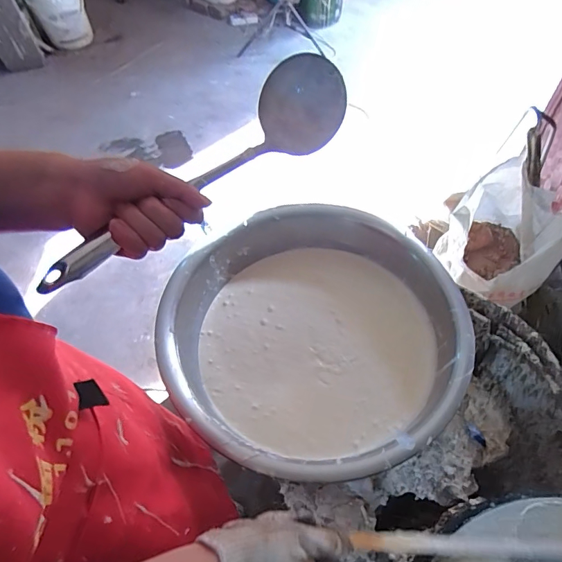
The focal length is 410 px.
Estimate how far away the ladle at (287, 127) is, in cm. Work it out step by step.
Endpoints: (49, 294), (319, 55)
True size ≈ 33.3 cm
Apparent size = √((319 - 49)² + (294 - 55)²) = 361 px
Distance = focal length × true size / apparent size = 410 × 33.3 / 361 = 37.8 cm
